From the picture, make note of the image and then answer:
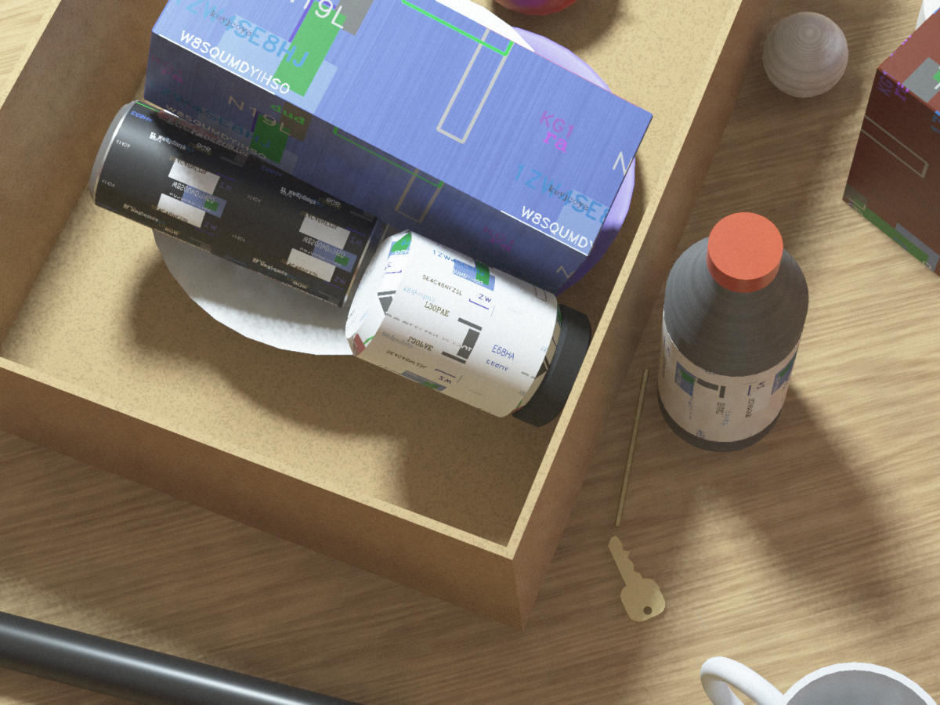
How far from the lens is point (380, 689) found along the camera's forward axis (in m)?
0.869

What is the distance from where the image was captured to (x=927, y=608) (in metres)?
0.867

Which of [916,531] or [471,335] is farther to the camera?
[916,531]

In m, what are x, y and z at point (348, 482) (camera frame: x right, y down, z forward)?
(-0.058, 0.062, 0.904)

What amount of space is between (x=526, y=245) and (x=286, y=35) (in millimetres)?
137

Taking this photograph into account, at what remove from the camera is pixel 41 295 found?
95.2 centimetres

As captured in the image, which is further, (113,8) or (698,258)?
(113,8)

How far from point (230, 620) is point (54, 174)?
0.782 feet

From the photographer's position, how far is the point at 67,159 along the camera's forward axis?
0.943 m

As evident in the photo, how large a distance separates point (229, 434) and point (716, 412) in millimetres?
237

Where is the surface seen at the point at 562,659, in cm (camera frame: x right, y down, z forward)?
(4.2, 14.1, 86.9)

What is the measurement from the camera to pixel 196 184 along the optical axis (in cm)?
85.8

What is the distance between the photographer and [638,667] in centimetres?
86.5

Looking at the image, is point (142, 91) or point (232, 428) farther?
point (142, 91)

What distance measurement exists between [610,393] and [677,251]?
9.8 cm

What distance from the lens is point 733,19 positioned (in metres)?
0.853

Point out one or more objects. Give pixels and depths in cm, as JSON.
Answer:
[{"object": "ball", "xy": [805, 54], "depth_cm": 93.5}, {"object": "key", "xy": [636, 587], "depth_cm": 87.6}]

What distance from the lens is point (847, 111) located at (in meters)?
0.967
